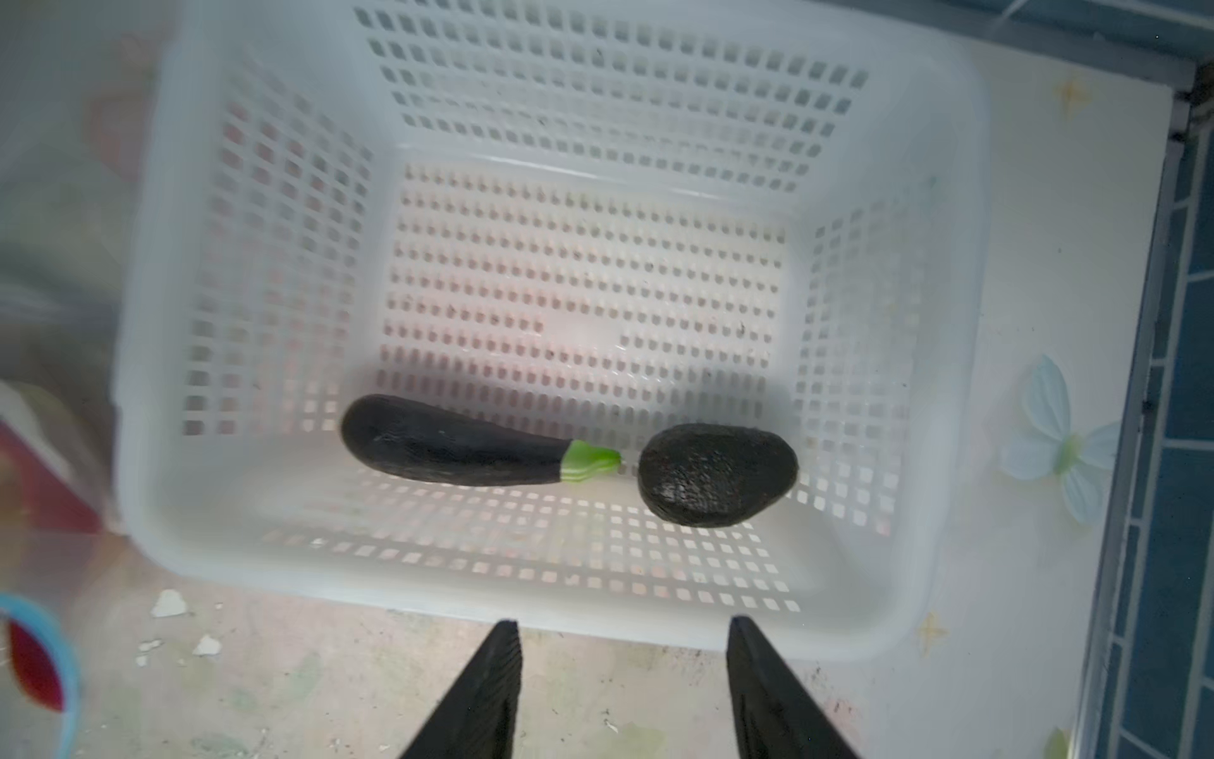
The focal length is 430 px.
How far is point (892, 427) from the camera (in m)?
0.213
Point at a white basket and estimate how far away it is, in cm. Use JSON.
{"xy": [577, 111], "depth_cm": 24.3}
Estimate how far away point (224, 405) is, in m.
0.201
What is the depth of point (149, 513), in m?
0.174
